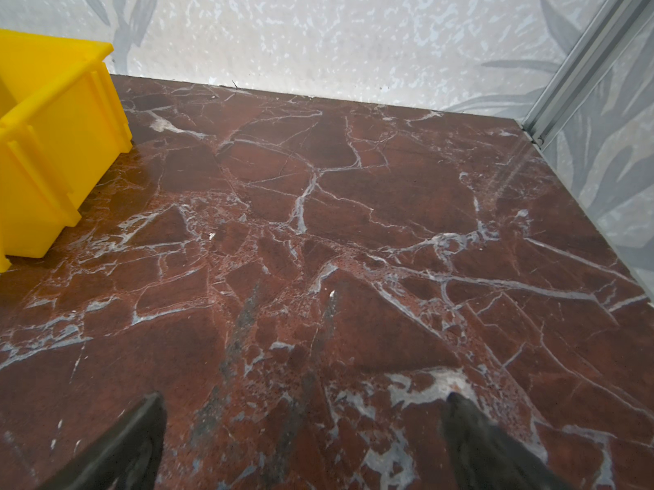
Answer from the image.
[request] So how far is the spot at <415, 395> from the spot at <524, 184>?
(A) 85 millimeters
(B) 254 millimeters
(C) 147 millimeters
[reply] (B) 254 millimeters
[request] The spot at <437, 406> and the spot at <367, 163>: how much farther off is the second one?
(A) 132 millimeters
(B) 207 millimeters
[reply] (A) 132 millimeters
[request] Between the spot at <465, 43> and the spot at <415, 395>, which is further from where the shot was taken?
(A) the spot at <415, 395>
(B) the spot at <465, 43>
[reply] (B) the spot at <465, 43>
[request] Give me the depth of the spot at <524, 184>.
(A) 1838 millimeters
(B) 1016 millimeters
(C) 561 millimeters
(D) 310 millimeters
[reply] (D) 310 millimeters
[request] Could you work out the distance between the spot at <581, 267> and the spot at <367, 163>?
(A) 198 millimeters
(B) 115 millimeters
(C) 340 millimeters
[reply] (A) 198 millimeters
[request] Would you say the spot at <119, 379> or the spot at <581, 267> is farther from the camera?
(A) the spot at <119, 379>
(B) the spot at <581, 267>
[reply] (B) the spot at <581, 267>
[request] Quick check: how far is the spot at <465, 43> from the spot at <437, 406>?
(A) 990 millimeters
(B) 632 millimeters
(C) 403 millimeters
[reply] (C) 403 millimeters
